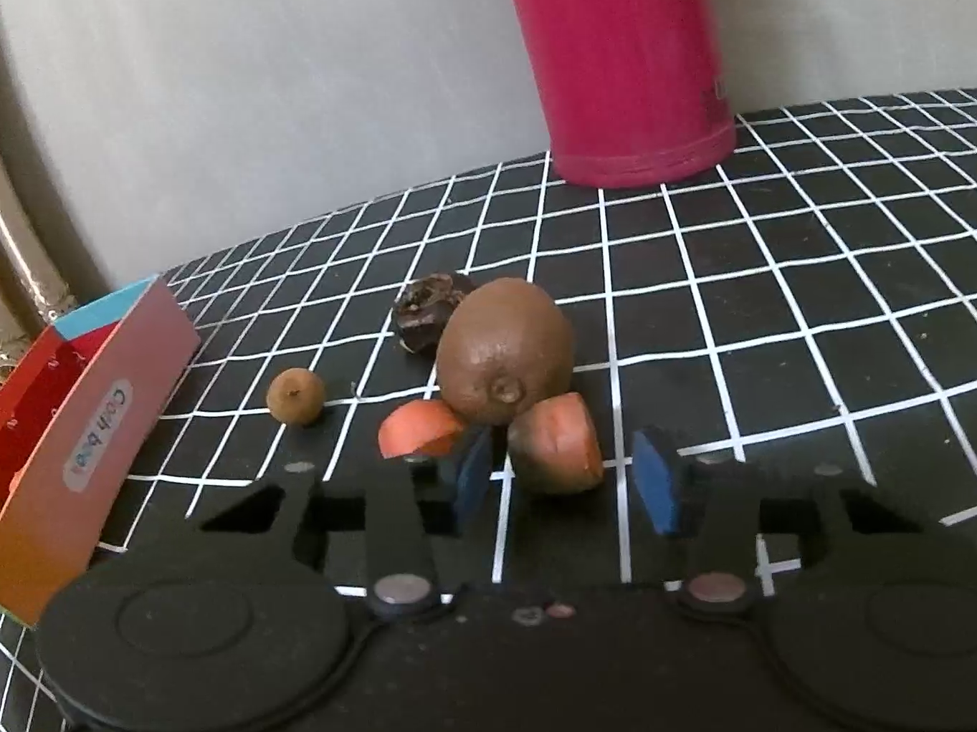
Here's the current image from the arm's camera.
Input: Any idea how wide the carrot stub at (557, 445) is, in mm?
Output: 26 mm
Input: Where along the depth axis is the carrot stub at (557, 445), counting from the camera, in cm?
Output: 14.9 cm
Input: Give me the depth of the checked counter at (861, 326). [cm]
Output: 19.0 cm
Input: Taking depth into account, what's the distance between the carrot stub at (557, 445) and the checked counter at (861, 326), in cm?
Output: 13.2 cm
